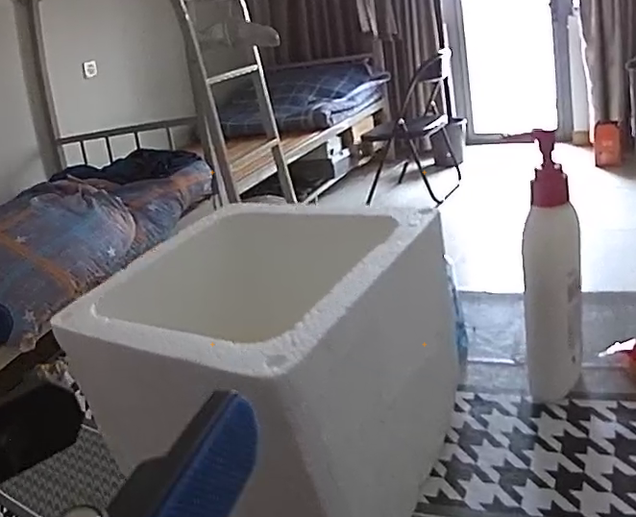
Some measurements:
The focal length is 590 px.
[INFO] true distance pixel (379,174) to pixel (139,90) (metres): 1.5
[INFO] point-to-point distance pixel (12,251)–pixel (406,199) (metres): 2.2
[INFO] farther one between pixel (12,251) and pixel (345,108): pixel (345,108)
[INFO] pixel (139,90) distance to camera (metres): 3.1
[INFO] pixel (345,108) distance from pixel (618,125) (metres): 1.6
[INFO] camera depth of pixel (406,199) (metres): 3.1
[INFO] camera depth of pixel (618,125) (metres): 3.1
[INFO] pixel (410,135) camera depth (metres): 3.0
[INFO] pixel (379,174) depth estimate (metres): 3.3
